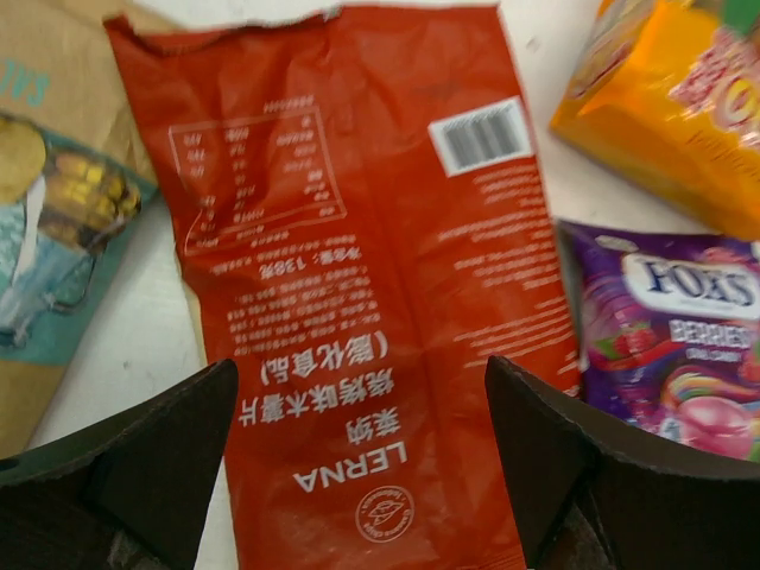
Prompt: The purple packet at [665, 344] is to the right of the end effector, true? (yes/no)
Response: yes

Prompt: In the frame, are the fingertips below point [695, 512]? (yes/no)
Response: No.

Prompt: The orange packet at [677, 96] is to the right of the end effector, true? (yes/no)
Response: yes

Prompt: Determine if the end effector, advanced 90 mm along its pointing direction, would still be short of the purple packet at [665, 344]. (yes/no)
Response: no

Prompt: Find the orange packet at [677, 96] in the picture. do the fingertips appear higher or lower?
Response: In the picture, the fingertips appear lower than the orange packet at [677, 96].

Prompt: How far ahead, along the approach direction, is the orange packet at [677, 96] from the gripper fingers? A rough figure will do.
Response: About 117 mm along the axis.

